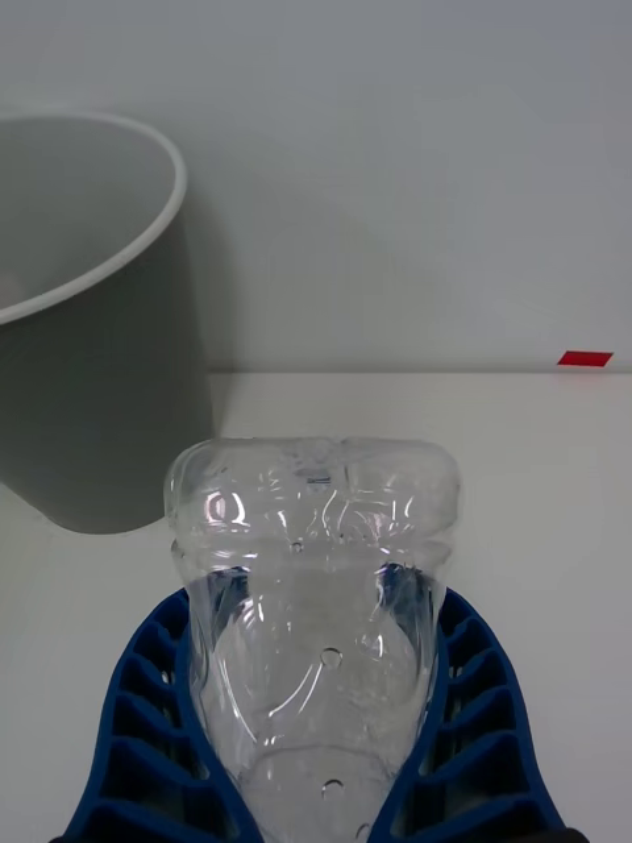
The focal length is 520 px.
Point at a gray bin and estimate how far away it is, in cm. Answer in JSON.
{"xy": [92, 381], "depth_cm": 26.2}
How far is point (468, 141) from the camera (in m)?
0.33
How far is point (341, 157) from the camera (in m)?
0.34
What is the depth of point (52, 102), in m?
0.32
